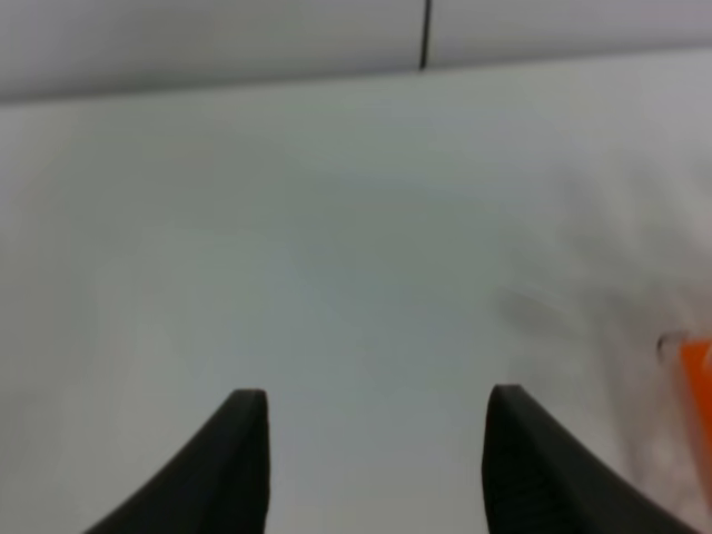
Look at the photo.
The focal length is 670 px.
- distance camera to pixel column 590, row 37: 16.5in
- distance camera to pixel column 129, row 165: 14.4in
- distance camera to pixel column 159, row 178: 14.2in
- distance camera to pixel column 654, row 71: 15.6in
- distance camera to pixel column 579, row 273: 13.5in
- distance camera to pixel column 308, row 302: 13.1in
